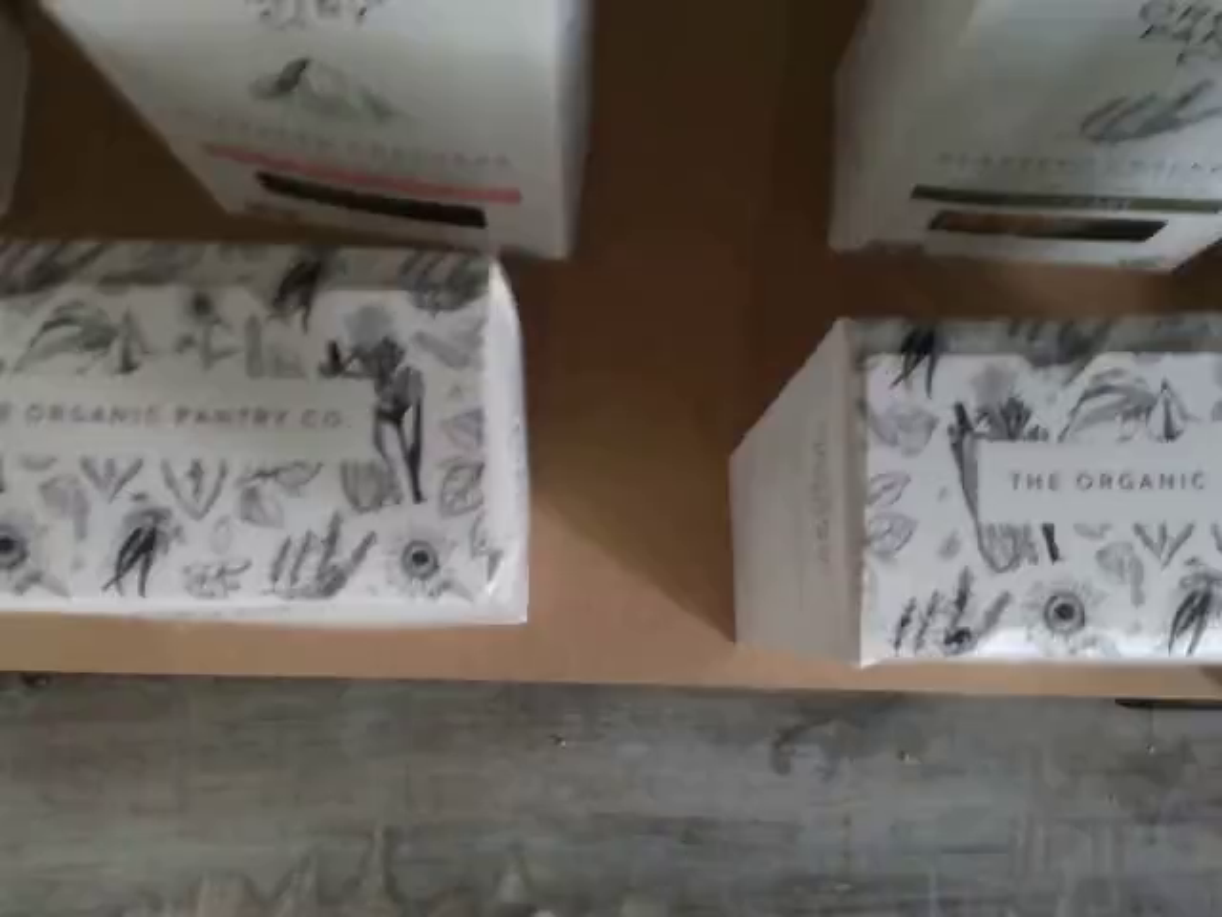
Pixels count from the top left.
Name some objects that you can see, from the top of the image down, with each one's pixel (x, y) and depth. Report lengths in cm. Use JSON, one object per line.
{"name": "white floral patterned box", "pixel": [453, 123], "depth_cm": 30.4}
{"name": "white floral patterned box", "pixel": [1041, 130], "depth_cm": 30.5}
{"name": "white floral patterned box", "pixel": [266, 434], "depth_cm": 20.1}
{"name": "white floral patterned box", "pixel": [1003, 490], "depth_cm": 20.5}

